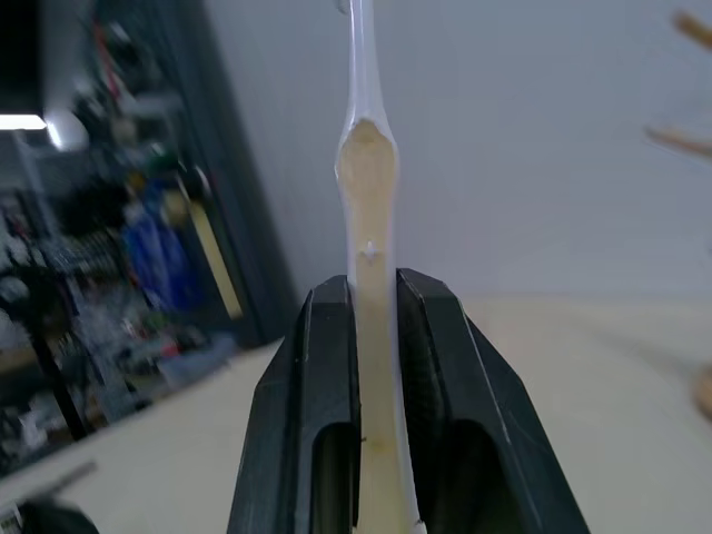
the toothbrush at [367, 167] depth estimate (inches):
3.9
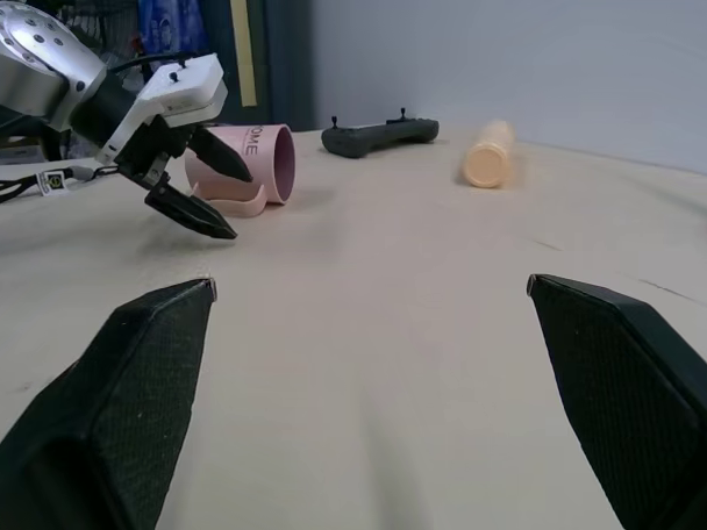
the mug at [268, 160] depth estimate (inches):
16.8
